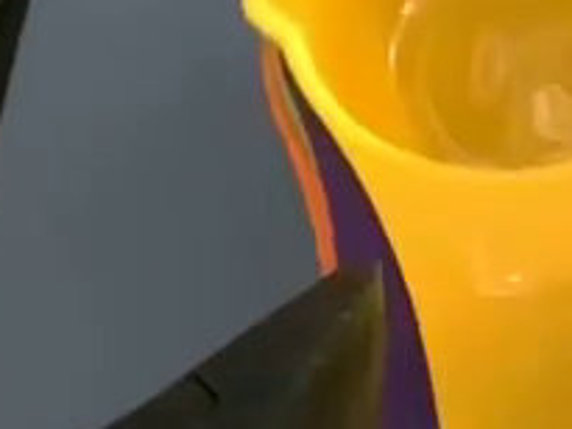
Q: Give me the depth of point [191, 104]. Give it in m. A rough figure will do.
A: Roughly 0.22 metres.
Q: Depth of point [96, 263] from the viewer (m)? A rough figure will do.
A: Roughly 0.22 metres.
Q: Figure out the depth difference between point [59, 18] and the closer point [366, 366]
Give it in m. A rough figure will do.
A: Roughly 0.15 metres.
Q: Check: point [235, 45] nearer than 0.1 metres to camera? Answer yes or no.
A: No.
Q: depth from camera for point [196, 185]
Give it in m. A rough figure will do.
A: Roughly 0.22 metres.
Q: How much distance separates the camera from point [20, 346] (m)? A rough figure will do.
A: Roughly 0.22 metres.
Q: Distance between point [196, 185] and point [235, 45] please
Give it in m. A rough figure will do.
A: Roughly 0.04 metres.
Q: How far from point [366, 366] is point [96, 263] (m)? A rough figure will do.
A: Roughly 0.14 metres.
